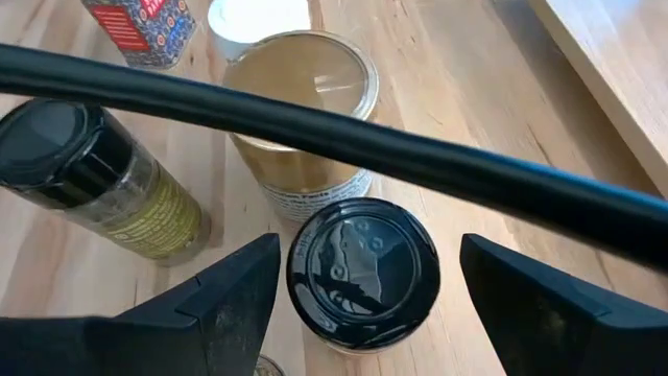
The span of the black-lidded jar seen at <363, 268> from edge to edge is 0.043 m.
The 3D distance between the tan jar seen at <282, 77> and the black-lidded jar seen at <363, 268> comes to 0.075 m.
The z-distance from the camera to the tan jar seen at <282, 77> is 0.124 m.
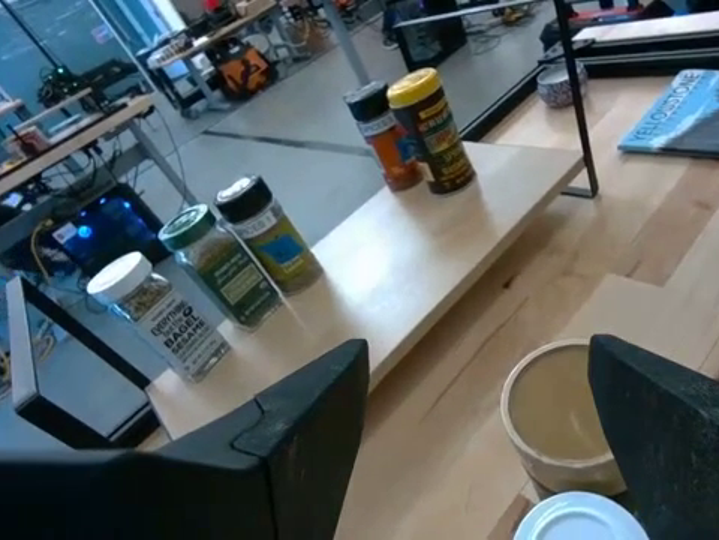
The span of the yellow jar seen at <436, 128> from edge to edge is 0.041 m.
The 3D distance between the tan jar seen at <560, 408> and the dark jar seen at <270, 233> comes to 0.296 m.
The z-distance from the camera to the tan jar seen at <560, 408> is 0.198 m.
